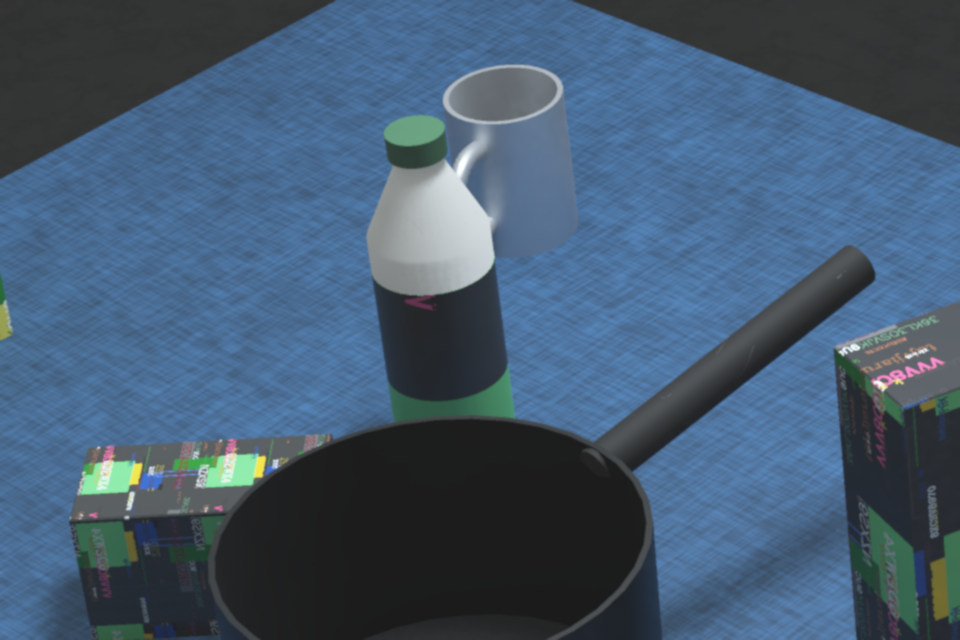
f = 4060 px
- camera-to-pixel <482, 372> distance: 2.02 metres
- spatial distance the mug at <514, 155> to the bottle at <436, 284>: 0.22 metres
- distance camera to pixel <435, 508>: 1.92 metres
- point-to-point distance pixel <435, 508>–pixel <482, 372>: 0.13 metres
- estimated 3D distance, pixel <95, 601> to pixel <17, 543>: 0.11 metres
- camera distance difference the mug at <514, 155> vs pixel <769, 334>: 0.30 metres
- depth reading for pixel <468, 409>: 2.03 metres
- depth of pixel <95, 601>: 1.96 metres
